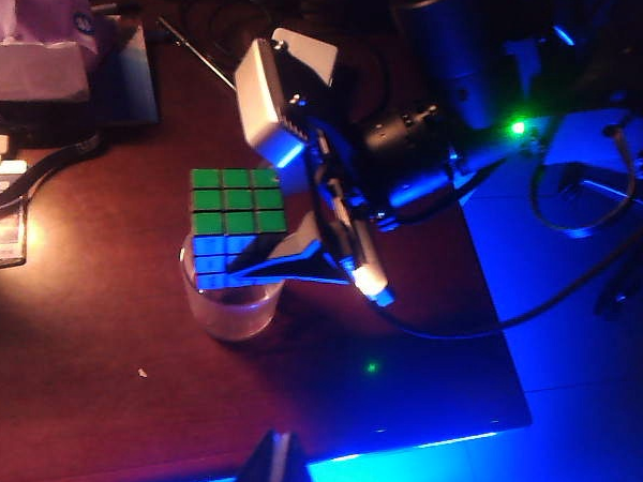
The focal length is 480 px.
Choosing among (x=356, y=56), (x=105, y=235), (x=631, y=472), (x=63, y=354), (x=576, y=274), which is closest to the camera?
(x=63, y=354)

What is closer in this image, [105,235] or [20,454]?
[20,454]

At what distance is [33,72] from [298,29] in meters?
0.315

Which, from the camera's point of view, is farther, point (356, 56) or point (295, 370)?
point (356, 56)

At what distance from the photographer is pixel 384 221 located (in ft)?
1.021

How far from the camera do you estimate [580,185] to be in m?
1.607

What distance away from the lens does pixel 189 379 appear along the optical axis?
40.3 cm

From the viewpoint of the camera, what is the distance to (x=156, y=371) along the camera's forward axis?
401 millimetres

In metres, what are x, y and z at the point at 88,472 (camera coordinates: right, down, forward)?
(-0.171, 0.170, 0.359)

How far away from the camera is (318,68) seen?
0.562m

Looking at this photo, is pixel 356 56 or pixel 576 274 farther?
pixel 576 274

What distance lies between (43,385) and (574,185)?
5.353ft

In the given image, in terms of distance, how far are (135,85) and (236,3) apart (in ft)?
0.630

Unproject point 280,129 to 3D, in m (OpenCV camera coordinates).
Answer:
(-0.019, -0.053, 0.229)

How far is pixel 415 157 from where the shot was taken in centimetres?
28.6

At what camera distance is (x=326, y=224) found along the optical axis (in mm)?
276

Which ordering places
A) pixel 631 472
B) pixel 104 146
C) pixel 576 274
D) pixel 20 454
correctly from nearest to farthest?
pixel 20 454
pixel 104 146
pixel 631 472
pixel 576 274

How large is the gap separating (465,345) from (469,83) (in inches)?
11.11

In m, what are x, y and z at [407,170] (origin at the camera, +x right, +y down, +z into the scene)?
(0.051, -0.042, 0.288)

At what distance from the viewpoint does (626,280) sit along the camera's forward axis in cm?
146.0

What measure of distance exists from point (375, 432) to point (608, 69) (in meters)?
0.314

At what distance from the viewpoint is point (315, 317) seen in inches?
17.66

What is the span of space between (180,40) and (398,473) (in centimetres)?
104.1
